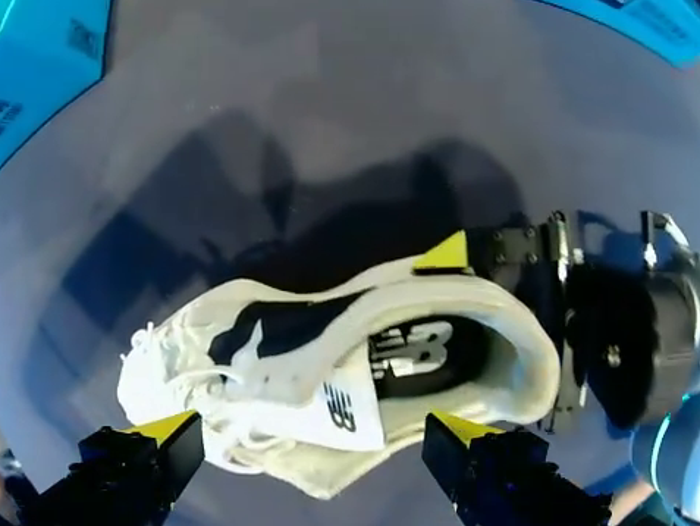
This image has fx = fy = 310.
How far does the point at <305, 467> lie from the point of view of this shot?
4.7in.
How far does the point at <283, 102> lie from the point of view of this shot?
7.9in.
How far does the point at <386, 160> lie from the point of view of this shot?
8.1in.
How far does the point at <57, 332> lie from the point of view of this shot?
8.7in.
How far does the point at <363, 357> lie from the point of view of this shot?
4.9in.
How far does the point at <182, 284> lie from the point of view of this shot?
8.5in.
